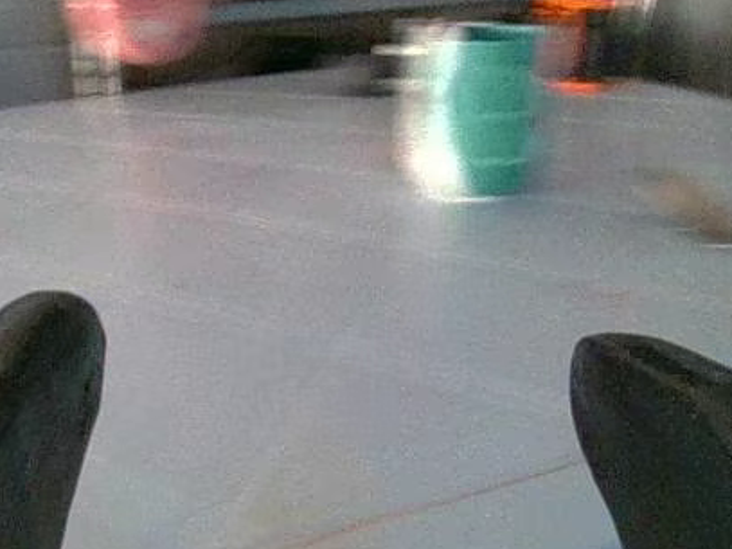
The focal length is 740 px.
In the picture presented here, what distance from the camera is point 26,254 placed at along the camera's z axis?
40.3 centimetres

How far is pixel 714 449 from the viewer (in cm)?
7.4

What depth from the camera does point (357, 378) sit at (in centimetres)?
28.6

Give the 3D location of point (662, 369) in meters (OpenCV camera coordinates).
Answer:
(0.034, 0.011, 0.087)

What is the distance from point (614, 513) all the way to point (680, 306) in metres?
0.277

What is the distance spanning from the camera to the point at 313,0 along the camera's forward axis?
2.933 ft

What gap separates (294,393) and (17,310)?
19.3cm

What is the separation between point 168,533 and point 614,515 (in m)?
0.154

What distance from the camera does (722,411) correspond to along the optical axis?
76 mm

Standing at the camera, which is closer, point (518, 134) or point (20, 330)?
point (20, 330)

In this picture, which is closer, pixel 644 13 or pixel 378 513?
pixel 378 513

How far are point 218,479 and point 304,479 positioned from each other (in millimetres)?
28

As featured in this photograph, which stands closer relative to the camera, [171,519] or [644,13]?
[171,519]

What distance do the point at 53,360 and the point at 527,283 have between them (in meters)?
0.307

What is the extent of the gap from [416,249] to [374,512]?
0.202m

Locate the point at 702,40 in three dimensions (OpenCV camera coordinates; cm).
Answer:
(46.0, -32.2, 106.2)

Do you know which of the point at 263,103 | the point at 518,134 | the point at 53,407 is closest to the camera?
the point at 53,407

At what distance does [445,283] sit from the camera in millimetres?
364

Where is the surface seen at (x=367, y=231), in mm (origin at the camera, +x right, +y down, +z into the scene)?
(0, -25, 425)

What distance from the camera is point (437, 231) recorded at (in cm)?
42.4

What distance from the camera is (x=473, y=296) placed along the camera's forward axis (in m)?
0.353

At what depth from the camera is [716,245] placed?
1.337 feet

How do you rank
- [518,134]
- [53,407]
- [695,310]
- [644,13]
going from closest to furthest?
[53,407]
[695,310]
[518,134]
[644,13]
